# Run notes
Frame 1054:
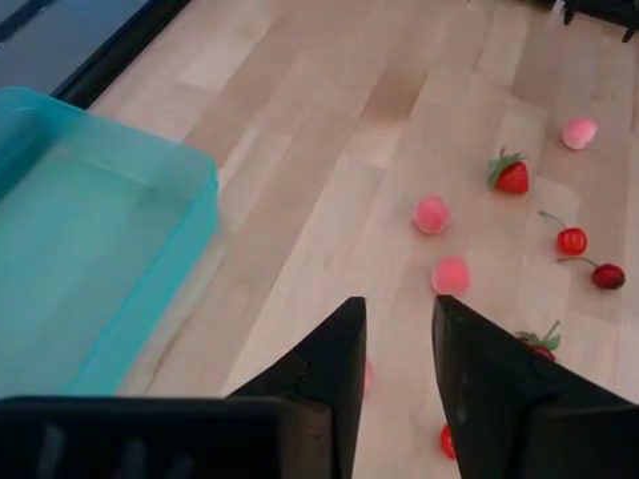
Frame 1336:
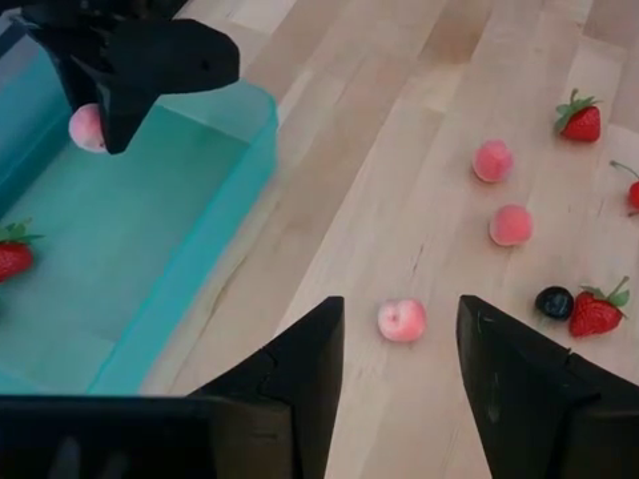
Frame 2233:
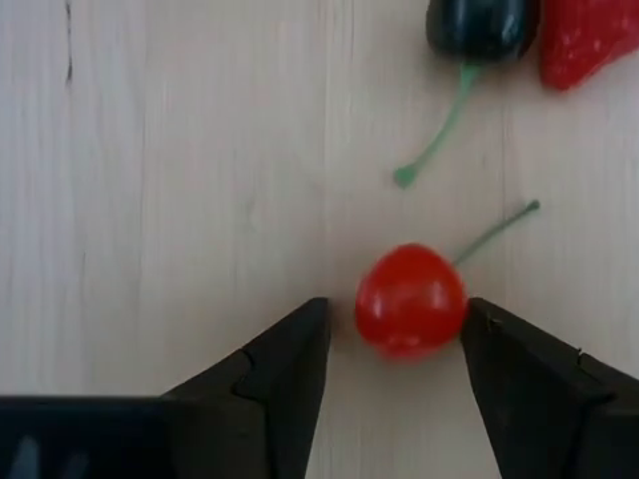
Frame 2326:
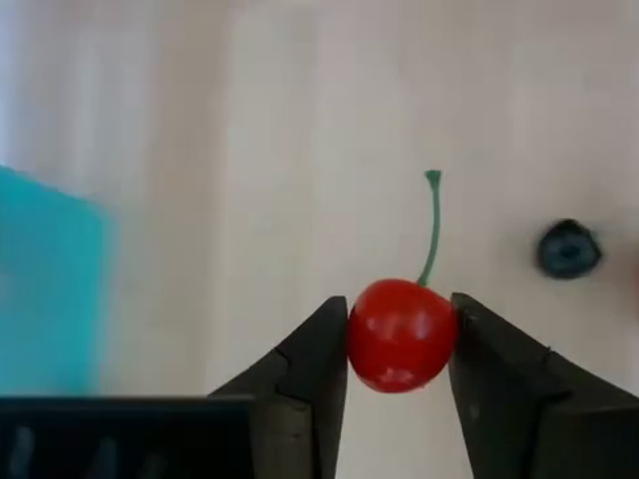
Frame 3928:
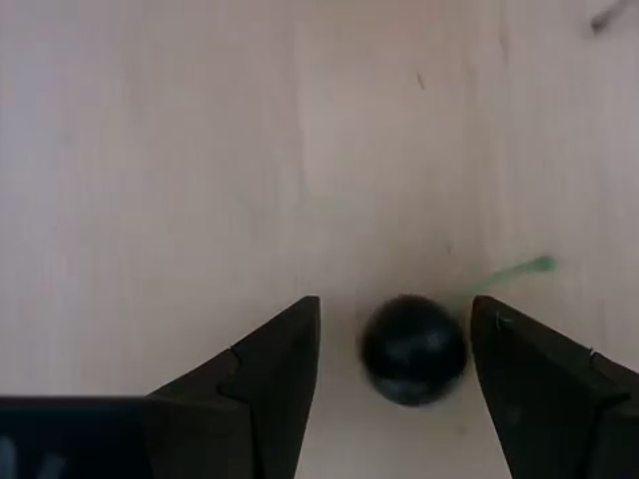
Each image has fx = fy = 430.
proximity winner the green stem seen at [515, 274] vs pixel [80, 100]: The green stem seen at [515, 274]
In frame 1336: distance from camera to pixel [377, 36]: 17 inches
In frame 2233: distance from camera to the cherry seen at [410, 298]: 4 inches
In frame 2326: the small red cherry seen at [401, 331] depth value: 3 inches
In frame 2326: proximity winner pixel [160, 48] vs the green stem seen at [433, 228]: The green stem seen at [433, 228]
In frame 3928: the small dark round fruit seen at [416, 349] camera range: 4 inches
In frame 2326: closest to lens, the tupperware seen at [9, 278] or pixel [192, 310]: The tupperware seen at [9, 278]
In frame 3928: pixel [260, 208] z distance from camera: 5 inches
